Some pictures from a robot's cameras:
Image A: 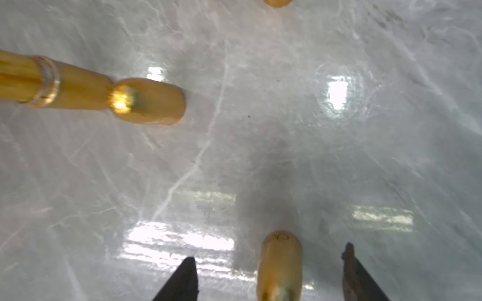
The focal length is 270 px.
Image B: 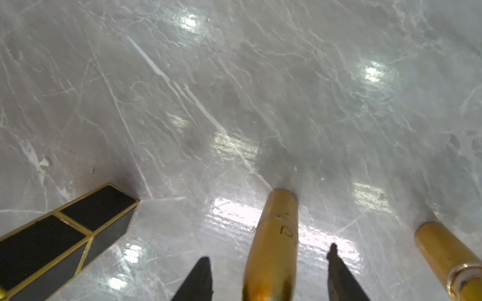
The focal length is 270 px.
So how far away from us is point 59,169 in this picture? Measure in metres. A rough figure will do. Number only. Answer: 0.18
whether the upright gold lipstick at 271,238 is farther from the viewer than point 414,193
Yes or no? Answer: No.
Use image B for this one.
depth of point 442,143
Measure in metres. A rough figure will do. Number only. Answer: 0.13
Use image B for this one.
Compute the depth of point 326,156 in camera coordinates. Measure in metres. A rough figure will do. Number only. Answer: 0.14
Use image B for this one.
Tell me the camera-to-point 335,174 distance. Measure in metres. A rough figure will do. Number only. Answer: 0.14
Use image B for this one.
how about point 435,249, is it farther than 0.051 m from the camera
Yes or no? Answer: Yes.
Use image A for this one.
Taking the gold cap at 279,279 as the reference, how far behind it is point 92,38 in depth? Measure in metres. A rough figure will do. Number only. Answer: 0.04
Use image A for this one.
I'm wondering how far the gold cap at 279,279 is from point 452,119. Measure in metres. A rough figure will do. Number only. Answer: 0.10
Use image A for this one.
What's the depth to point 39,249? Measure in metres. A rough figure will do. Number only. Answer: 0.16
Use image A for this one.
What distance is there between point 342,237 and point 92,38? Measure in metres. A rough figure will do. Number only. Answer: 0.16
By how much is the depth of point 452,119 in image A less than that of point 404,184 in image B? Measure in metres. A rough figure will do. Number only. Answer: 0.02
